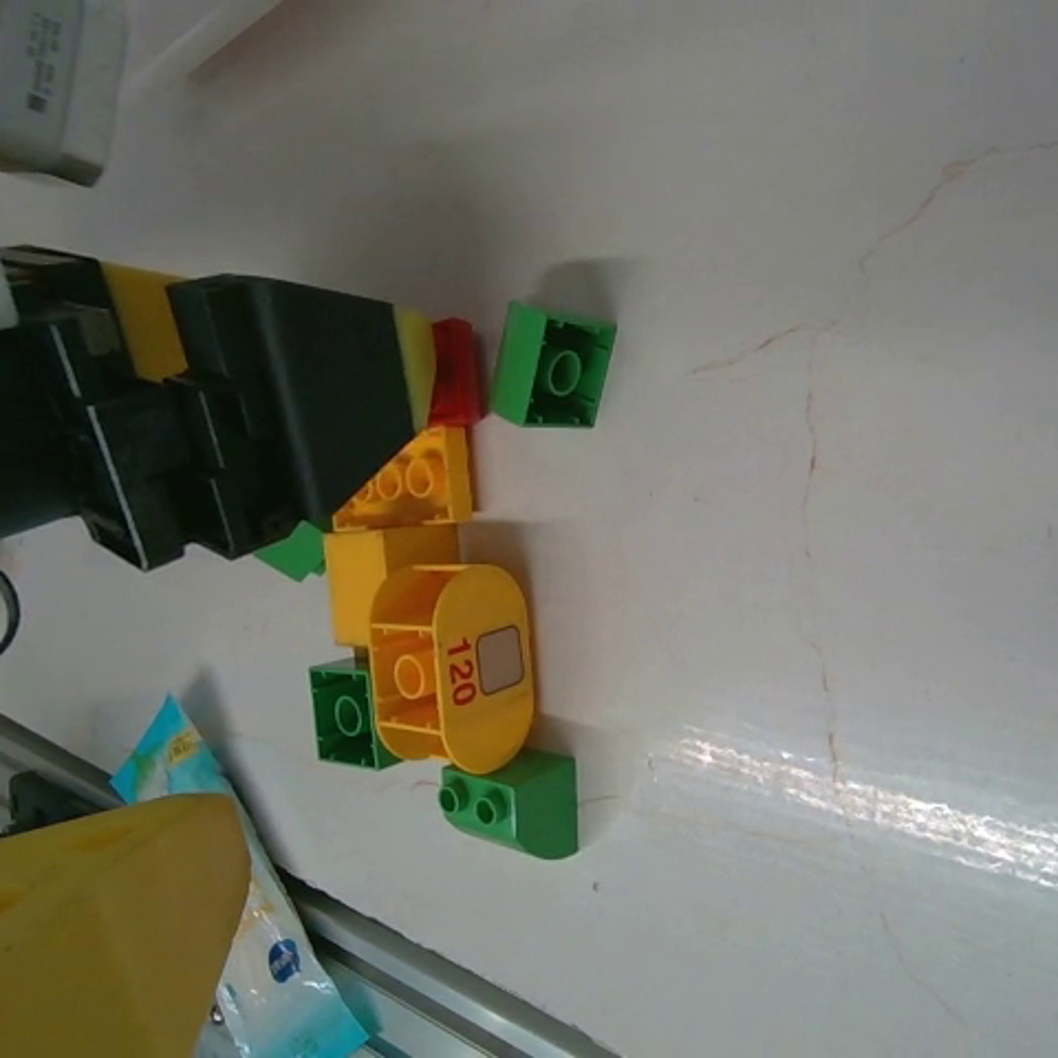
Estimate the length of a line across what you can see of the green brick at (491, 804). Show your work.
Real size ≈ 4.2 cm
Edges: (439, 804), (576, 804)
Size in the image = 576 - 439 = 137 px
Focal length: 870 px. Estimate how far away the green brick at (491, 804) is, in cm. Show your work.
Distance = focal length * real size / size in the image = 870 * 4.2 / 137 = 26.7 cm
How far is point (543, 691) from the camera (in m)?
0.28
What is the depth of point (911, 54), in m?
0.20
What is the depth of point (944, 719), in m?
0.21
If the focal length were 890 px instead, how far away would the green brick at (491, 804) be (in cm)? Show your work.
Distance = focal length * real size / size in the image = 890 * 4.2 / 137 = 27.3 cm
